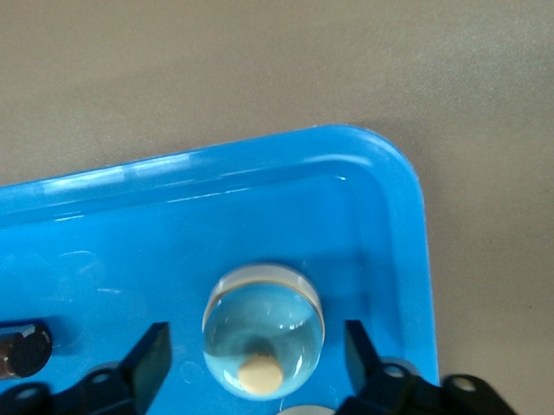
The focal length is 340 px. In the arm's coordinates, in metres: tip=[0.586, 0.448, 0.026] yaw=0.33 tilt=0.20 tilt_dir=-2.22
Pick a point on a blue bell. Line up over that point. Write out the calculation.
Blue bell: at (264, 334)
Spot straight below the gripper: (256, 330)
Offset right in the picture ≈ 0.006 m
Offset up in the picture ≈ 0.005 m
Picture right, in the arm's axes = (cos(yaw), sin(yaw)) = (cos(0.33), sin(0.33)) = (0.946, 0.324)
Picture up, in the arm's axes = (-sin(yaw), cos(yaw)) = (-0.324, 0.946)
Move = offset right × picture right + offset up × picture up = 0.006 × (0.946, 0.324) + 0.005 × (-0.324, 0.946) = (0.004, 0.007) m
Goal = tip + move = (0.586, 0.448) + (0.004, 0.007) = (0.590, 0.455) m
Distance to move = √(0.004² + 0.007²) = 0.008 m
Already lined up (within 0.02 m)? 0.008 < 0.02, so yes
